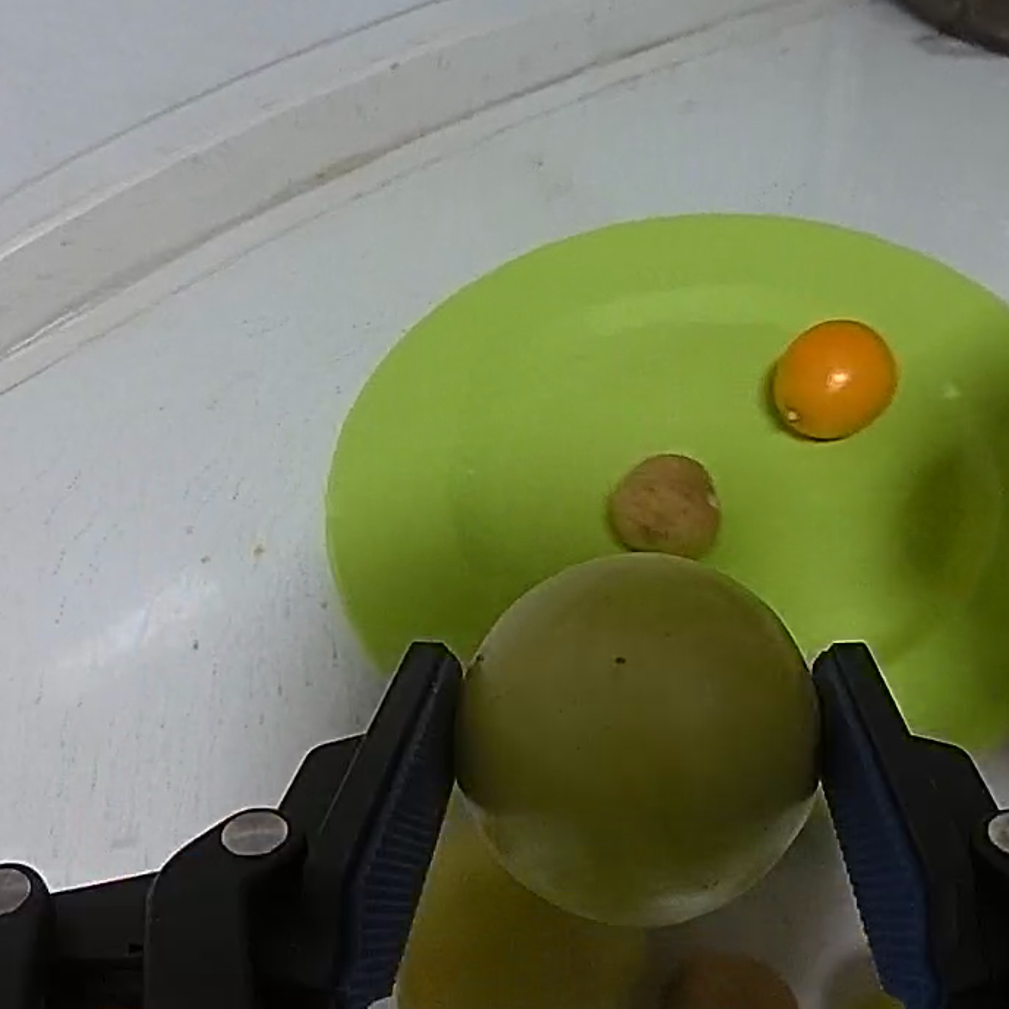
Q: If this image were shown on a transparent display and viewed from its back, is the small orange at pixel (836, 374) to the left or right of the big yellow-green fruit at pixel (642, 705)? Return JSON.
A: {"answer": "left"}
Q: Would the small orange at pixel (836, 374) lead if the big yellow-green fruit at pixel (642, 705) and the small orange at pixel (836, 374) got reeled in toward the camera together? Return JSON.
A: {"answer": "no"}
Q: To shift a zoomed-in viewing window from the small orange at pixel (836, 374) over to the big yellow-green fruit at pixel (642, 705), would the window move left or right? Return JSON.
A: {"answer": "left"}
Q: Someone says the big yellow-green fruit at pixel (642, 705) is nearer to the camera than the small orange at pixel (836, 374). Are they right? Return JSON.
A: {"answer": "yes"}
Q: If y coordinates were measured upward from the bottom edge of the photo, which of the big yellow-green fruit at pixel (642, 705) or the small orange at pixel (836, 374) would have the larger y? Return JSON.
A: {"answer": "the small orange"}
